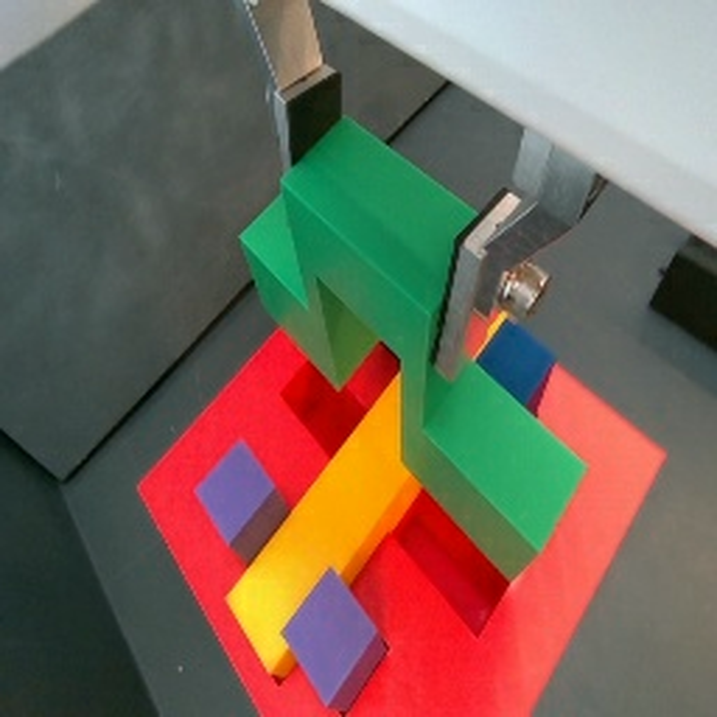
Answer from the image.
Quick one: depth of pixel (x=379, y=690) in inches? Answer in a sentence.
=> Pixel (x=379, y=690) appears at a camera distance of 8.7 inches.
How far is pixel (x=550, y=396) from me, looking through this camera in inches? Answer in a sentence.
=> The range from the camera to pixel (x=550, y=396) is 10.7 inches.
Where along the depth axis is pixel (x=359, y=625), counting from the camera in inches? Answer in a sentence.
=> In camera coordinates, pixel (x=359, y=625) has a depth of 7.2 inches.
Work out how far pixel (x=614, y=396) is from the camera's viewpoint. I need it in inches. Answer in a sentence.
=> The distance between the lens and pixel (x=614, y=396) is 12.7 inches.
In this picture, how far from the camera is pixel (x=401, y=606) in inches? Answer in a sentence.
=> From the viewpoint of this photo, pixel (x=401, y=606) is 9.3 inches away.
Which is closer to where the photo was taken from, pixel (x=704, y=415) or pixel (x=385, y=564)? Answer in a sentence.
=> When pixel (x=704, y=415) and pixel (x=385, y=564) are compared by distance to the camera, the closer is pixel (x=385, y=564).
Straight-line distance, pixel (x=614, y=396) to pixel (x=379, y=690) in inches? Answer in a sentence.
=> In the real scene, pixel (x=614, y=396) and pixel (x=379, y=690) are separated by 9.2 inches, point to point.
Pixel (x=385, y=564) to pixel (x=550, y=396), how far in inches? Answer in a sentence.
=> The direct distance between pixel (x=385, y=564) and pixel (x=550, y=396) works out to 5.0 inches.
